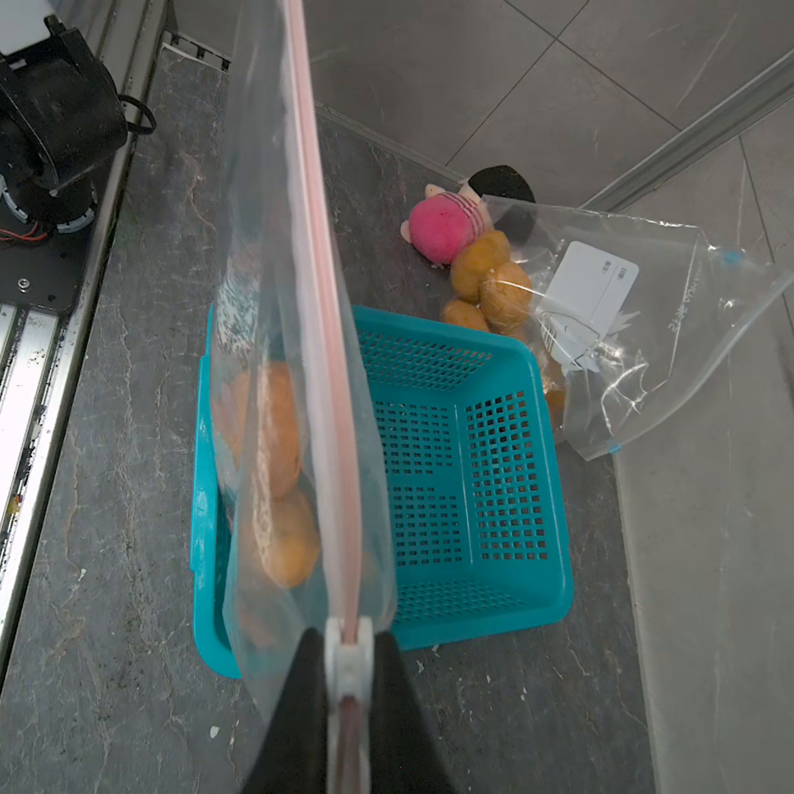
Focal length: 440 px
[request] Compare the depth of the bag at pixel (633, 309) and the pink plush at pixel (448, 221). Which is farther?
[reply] The pink plush is deeper.
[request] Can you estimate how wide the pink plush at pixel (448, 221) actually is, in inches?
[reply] I'd say 3.8in.
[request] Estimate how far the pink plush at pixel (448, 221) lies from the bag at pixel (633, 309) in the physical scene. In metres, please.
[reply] I'd say 0.227m.
